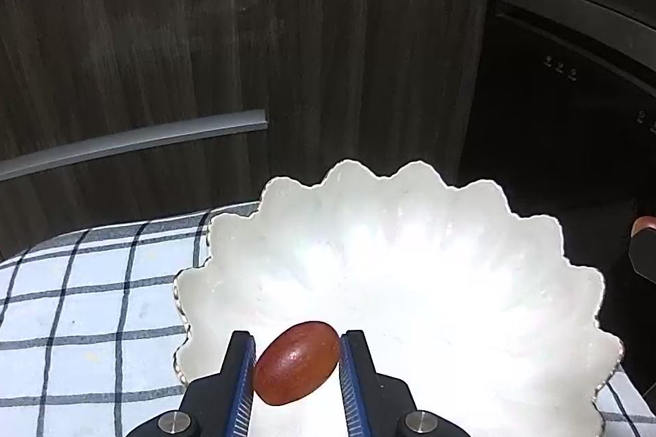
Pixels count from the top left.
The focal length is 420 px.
Prompt: I'm wondering whether the red oval fruit at pixel (296, 365) is less wide than 0.04 m.
Response: yes

Prompt: Work out whether the checked cloth at pixel (40, 319) or the red oval fruit at pixel (296, 365) is the more distant one.
Response: checked cloth

Prompt: Determine the length of the red oval fruit at pixel (296, 365). Use metres.
Response: 0.028

Prompt: For the log: distance between the red oval fruit at pixel (296, 365) and the checked cloth at pixel (40, 319), in metres?
Response: 0.291

